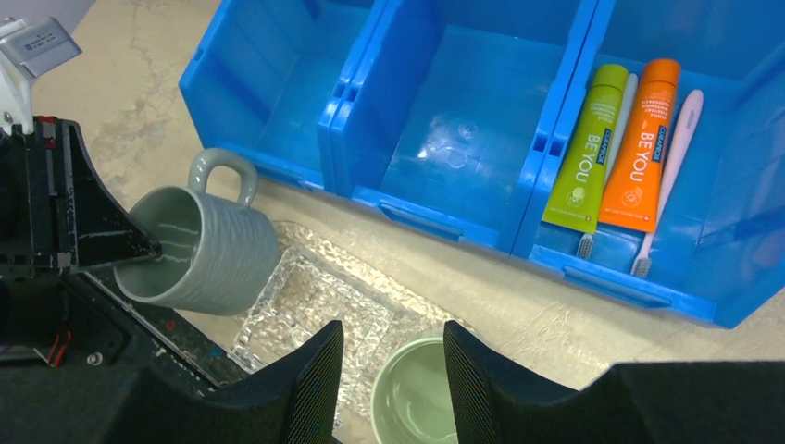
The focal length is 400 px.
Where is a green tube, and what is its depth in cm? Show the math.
Position in the image: (576, 194)
Endpoints: (568, 227), (609, 65)
Size in pixels = sqrt((609 - 568)^2 + (227 - 65)^2) = 167 px
True size ≈ 14.9 cm
Distance from the camera = focal length * true size / size in pixels = 400 * 14.9 / 167 = 35.7 cm
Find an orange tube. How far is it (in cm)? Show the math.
Position in the image: (630, 198)
Endpoints: (626, 226), (652, 61)
Size in pixels = sqrt((652 - 626)^2 + (226 - 61)^2) = 167 px
True size ≈ 14.8 cm
Distance from the camera = focal length * true size / size in pixels = 400 * 14.8 / 167 = 35.4 cm
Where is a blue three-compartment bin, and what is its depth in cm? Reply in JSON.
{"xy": [396, 104], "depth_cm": 37.3}
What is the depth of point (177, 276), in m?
0.334
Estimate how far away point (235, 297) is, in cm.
33.6
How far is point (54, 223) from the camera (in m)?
0.248
